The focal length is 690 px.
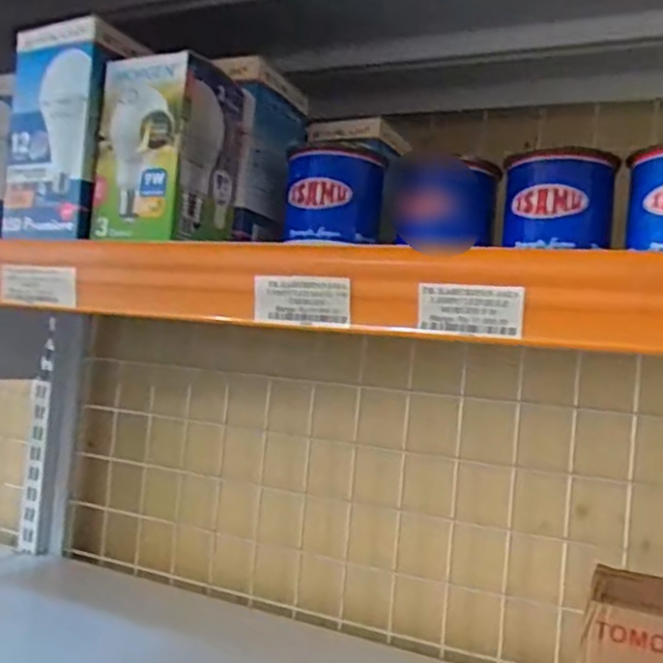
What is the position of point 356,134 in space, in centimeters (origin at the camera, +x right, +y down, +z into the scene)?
(1.8, -14.5, 51.1)

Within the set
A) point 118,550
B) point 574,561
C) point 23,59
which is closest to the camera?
point 23,59

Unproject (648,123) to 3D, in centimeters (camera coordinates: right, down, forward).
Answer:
(28.5, -18.7, 62.2)

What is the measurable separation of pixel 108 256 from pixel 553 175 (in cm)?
26.3

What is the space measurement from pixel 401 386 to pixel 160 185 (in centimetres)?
37.1

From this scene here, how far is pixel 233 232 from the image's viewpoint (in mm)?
453

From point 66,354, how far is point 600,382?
614 mm

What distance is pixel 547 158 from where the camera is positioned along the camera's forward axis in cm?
42.5

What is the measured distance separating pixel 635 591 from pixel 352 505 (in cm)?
28.0

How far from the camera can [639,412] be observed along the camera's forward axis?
60.8cm

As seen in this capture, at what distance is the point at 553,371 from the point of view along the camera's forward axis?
25.09 inches

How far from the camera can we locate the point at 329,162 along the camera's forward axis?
0.448 meters

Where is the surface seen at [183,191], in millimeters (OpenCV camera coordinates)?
(-86, -81, 401)

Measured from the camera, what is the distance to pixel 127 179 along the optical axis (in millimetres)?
412

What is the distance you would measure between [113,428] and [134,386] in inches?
2.65

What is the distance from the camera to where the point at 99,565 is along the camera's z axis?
854mm

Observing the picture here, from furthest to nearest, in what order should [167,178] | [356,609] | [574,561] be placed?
[356,609], [574,561], [167,178]

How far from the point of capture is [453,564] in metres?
0.667

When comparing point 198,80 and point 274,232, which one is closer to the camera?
point 198,80

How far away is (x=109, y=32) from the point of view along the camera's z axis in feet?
1.411

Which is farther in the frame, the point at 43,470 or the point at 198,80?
the point at 43,470

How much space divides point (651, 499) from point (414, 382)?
235 mm

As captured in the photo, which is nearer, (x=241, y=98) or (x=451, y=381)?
(x=241, y=98)
